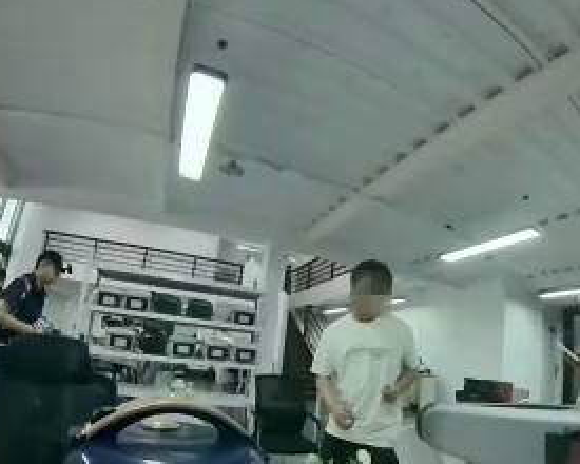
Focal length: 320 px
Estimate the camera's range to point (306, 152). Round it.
2.80 m
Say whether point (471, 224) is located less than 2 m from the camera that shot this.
No
